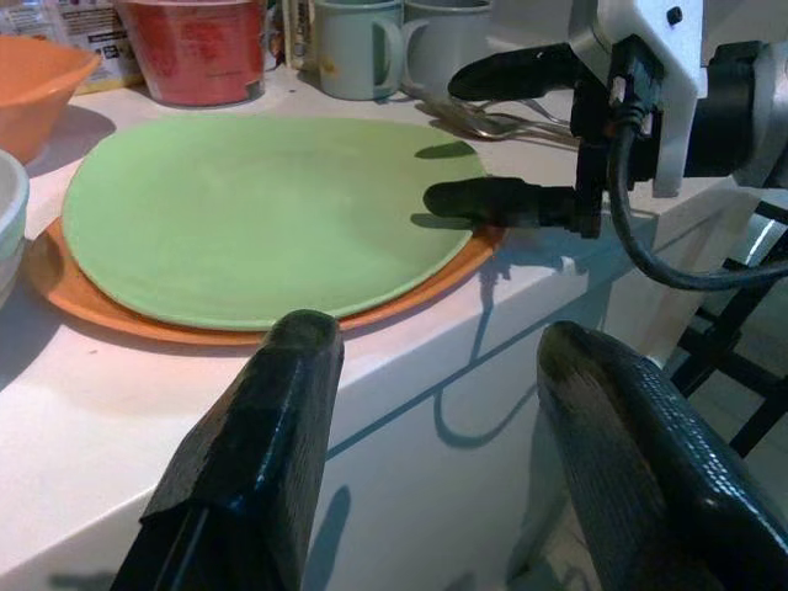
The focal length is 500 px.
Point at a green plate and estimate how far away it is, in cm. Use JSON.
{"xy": [260, 216], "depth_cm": 27.9}
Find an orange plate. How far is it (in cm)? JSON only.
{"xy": [74, 289], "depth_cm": 21.6}
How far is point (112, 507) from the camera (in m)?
0.156
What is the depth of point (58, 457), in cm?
16.7
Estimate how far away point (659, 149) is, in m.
0.205
